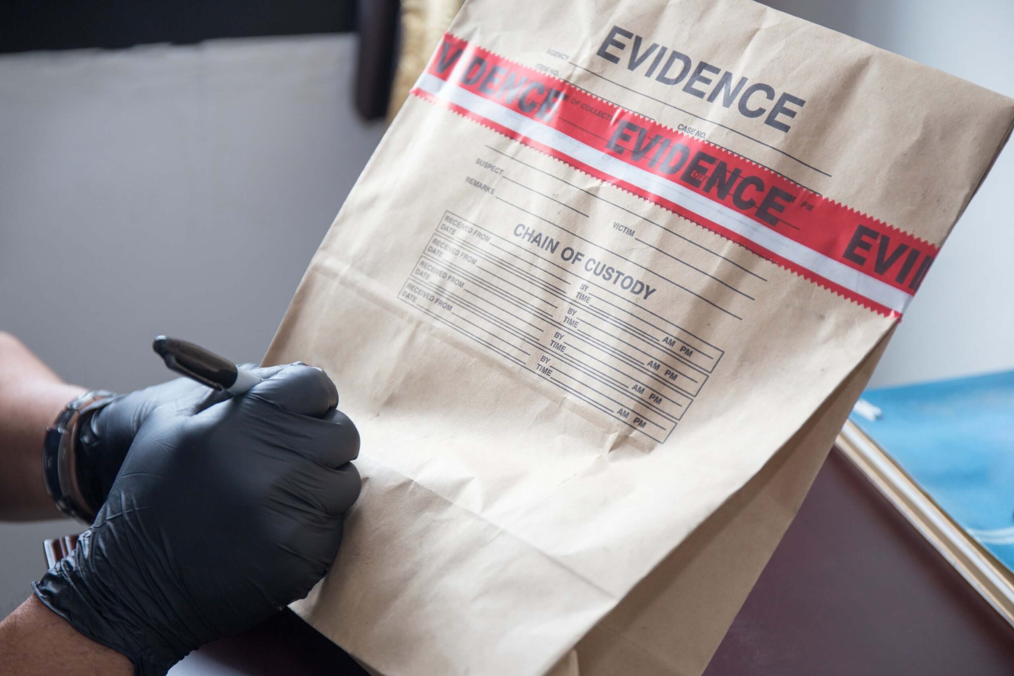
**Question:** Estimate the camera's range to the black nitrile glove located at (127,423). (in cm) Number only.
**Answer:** 46.1

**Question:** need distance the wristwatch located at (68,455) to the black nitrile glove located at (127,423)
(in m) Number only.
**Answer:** 0.067

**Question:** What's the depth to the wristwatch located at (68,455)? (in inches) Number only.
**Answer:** 19.6

